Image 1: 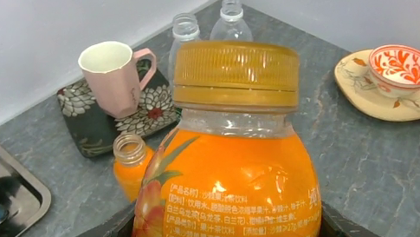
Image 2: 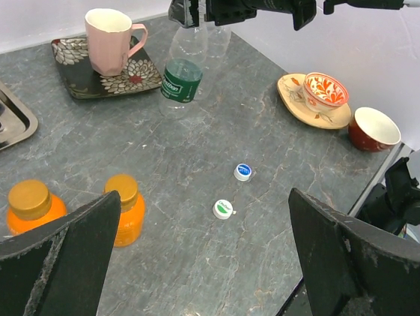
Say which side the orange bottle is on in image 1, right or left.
left
